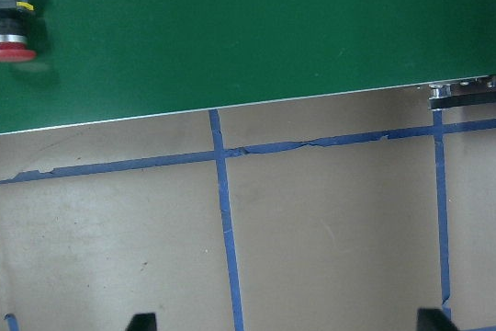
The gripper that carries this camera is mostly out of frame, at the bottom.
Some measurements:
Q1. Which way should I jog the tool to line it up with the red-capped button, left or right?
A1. left

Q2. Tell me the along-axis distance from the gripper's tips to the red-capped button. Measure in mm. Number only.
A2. 204

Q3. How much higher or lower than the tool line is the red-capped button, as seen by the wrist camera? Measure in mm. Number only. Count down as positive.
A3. -128

